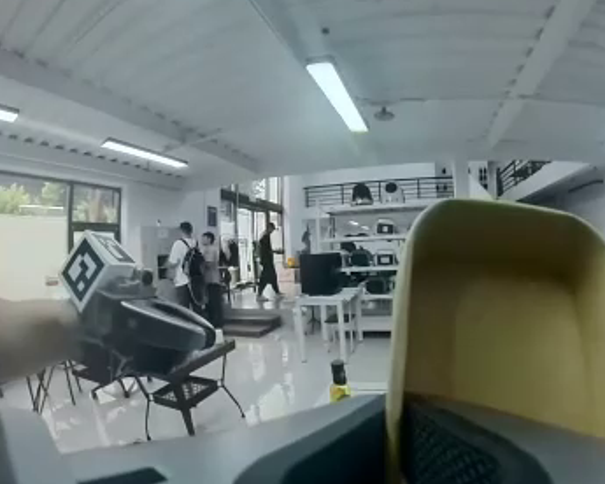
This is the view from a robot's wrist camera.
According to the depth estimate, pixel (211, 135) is 3.42 m from the camera.
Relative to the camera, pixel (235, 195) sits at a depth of 6.19 m.
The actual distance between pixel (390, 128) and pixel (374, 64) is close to 1.40 m.
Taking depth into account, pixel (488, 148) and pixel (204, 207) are 5.96 m apart.
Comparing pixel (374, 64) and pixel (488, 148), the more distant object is pixel (488, 148).
